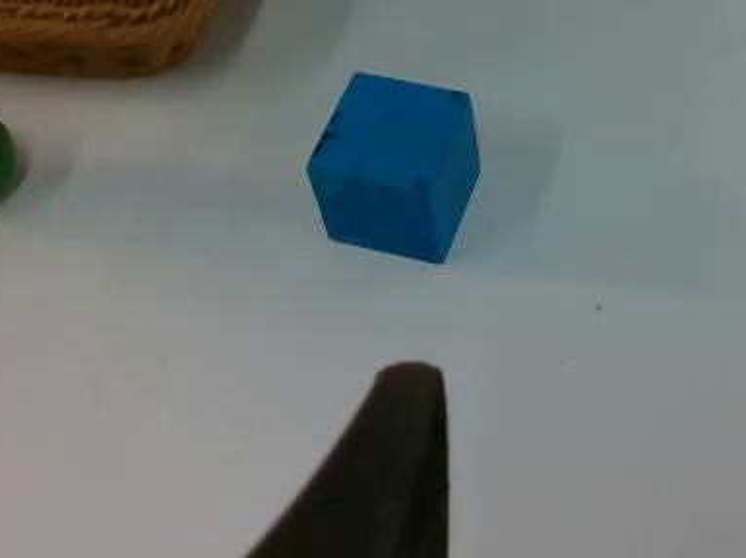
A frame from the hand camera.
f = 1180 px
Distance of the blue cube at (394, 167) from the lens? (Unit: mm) 428 millimeters
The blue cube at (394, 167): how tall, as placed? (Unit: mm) 51 millimeters
